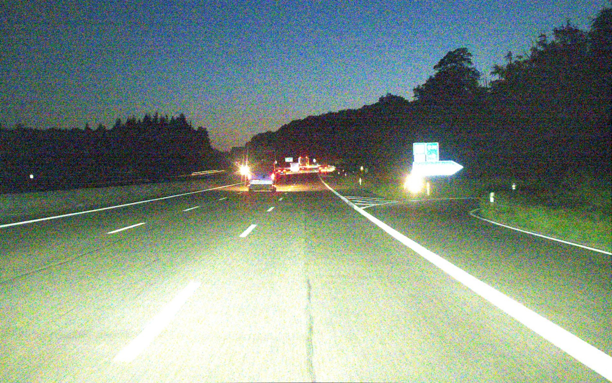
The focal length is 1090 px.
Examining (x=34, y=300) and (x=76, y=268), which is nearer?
(x=34, y=300)

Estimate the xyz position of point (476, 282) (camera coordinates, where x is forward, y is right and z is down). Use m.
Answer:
(15.77, 2.49, 1.36)

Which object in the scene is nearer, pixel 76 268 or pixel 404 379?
pixel 404 379

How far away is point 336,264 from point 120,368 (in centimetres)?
1041

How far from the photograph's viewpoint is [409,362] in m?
8.94

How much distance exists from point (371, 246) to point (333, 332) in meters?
12.9

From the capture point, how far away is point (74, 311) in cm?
1218

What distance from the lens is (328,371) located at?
854cm

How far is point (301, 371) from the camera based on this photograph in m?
8.50

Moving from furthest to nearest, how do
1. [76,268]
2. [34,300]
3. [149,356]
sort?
[76,268], [34,300], [149,356]

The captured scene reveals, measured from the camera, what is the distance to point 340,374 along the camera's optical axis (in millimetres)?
8351

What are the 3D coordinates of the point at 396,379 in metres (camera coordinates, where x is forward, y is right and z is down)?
(8.15, 0.69, 1.42)

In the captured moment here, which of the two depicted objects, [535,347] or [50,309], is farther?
[50,309]

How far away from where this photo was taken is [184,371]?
848cm

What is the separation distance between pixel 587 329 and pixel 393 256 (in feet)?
31.7

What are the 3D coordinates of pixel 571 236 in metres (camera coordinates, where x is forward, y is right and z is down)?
(27.12, 6.66, 1.19)

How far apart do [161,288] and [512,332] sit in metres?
5.52

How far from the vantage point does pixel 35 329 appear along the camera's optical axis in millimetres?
10673

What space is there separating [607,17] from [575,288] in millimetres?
38144

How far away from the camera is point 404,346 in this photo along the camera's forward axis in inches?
386

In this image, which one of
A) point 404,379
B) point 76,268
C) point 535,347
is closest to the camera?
point 404,379

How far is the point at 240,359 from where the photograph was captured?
903 centimetres

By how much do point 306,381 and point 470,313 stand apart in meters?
4.63
